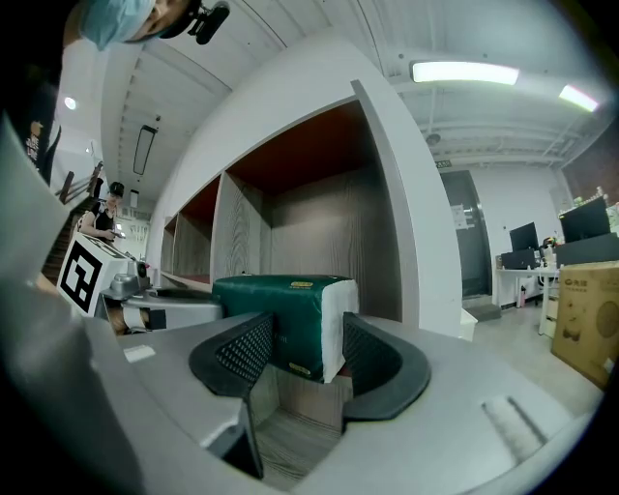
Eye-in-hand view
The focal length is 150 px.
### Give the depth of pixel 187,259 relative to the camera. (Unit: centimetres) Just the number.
38.6

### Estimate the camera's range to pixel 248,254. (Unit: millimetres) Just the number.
267

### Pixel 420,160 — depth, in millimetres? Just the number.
196

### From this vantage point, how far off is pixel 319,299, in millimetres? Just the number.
87

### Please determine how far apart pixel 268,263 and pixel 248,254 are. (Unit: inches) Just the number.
2.2

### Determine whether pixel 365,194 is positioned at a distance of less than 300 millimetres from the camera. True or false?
true

